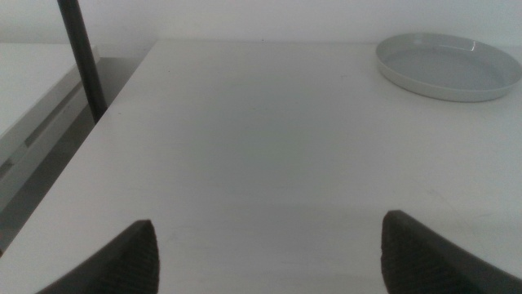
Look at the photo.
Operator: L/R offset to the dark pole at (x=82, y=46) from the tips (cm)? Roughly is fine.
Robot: 19 cm to the left, roughly.
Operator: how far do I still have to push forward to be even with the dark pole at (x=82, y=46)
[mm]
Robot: Approx. 302 mm.
